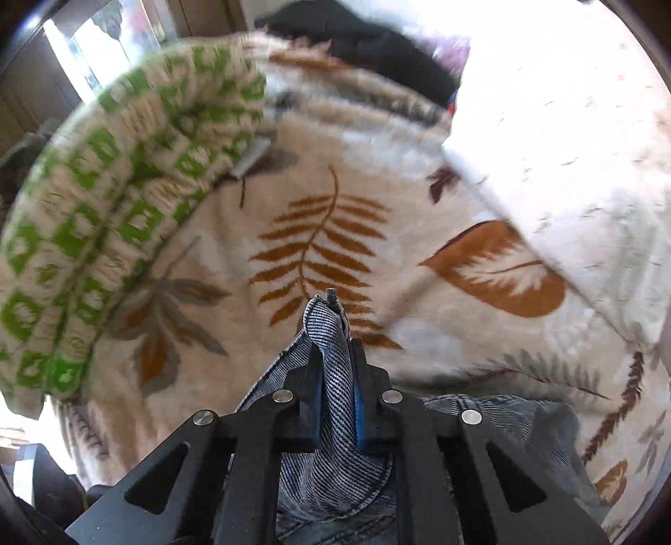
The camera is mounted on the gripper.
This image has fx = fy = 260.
<question>Where along the depth axis is the spot at (x=544, y=214), counting from the camera?
A: 9.8 centimetres
B: 17.7 centimetres</question>
<answer>B</answer>
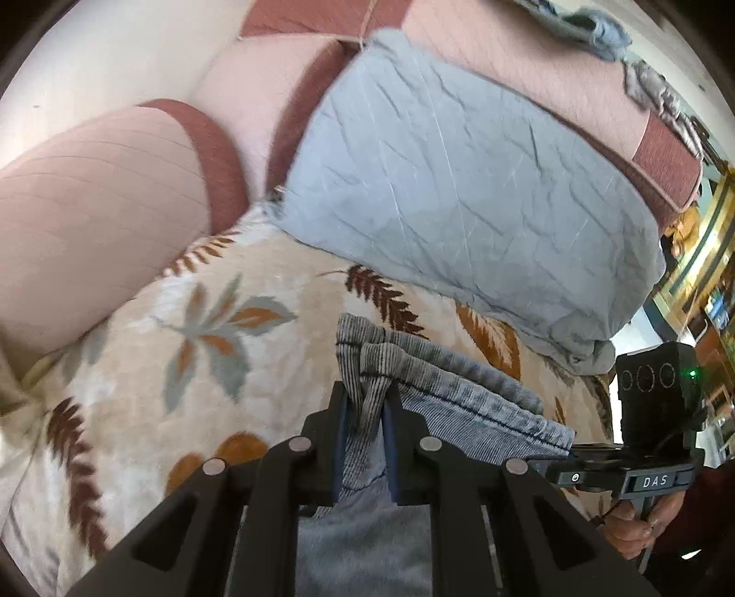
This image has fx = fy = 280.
<question>Where along the depth axis is the spot at (x=560, y=261), counting from the camera?
A: 20.6 centimetres
B: 32.3 centimetres
C: 13.1 centimetres</question>
<answer>B</answer>
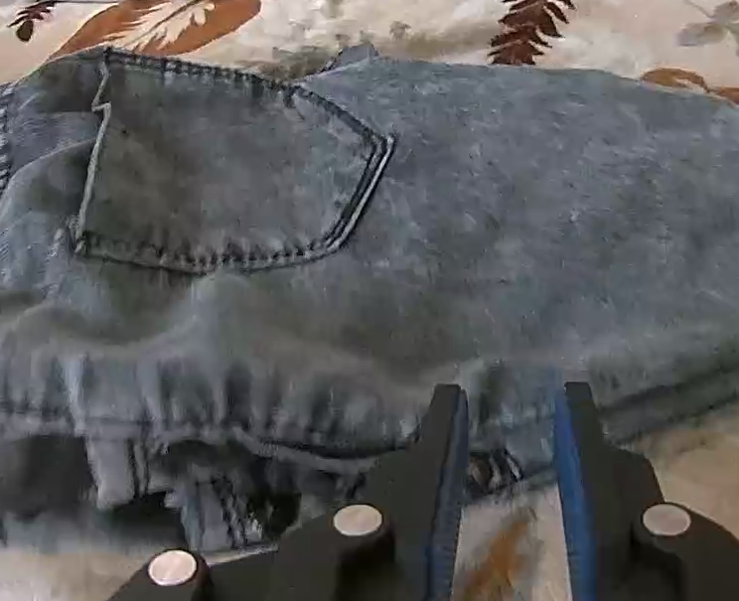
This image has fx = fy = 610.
<question>Where along the depth axis is the spot at (x=326, y=444), counting from the camera?
A: 10.5 centimetres
B: 15.9 centimetres</question>
<answer>B</answer>
